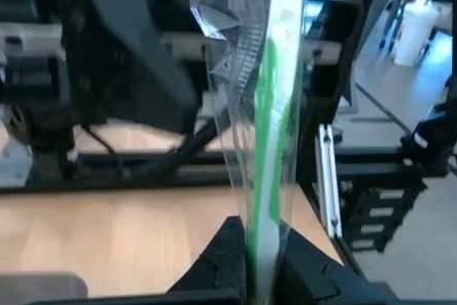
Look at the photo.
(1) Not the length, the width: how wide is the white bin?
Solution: ~1.0 ft.
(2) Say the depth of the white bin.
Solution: ~11.2 ft.
